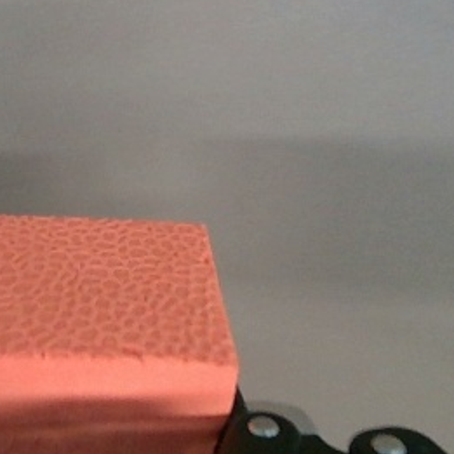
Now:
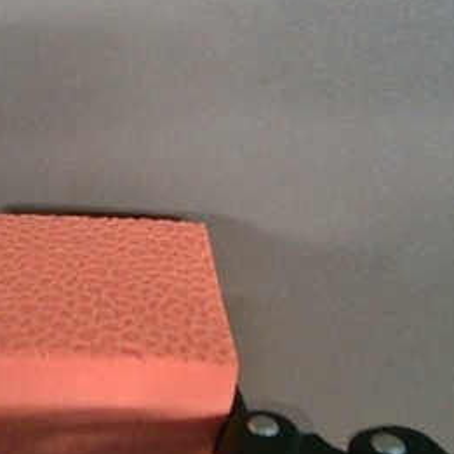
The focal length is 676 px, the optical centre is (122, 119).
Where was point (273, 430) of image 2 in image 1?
on the gripper
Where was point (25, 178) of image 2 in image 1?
out of view
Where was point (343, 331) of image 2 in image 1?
out of view
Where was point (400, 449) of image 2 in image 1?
on the gripper
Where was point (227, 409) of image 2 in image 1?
on the gripper
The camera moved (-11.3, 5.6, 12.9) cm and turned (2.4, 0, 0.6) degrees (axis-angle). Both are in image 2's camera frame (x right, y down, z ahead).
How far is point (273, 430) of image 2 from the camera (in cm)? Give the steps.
In image 1: it moves with the camera, so can't triangulate
Depth ≈ 11.3 cm
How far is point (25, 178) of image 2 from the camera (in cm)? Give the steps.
In image 1: out of view, so can't triangulate
Depth ≈ 16.8 cm
